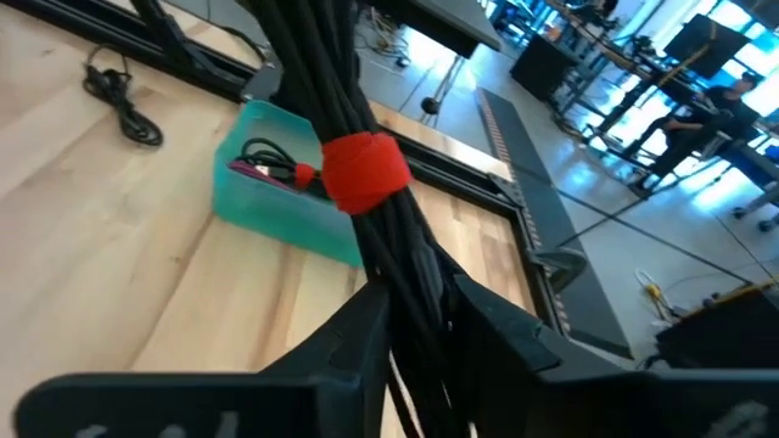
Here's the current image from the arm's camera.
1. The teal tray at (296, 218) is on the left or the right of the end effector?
Looks like left.
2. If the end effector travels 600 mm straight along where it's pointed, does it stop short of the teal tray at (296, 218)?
nope
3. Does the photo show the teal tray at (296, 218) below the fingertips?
Nope.
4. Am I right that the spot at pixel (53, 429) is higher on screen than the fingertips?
Nope.
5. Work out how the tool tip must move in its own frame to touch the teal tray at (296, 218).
Shift 96 mm to the left, 69 mm down and 246 mm forward.
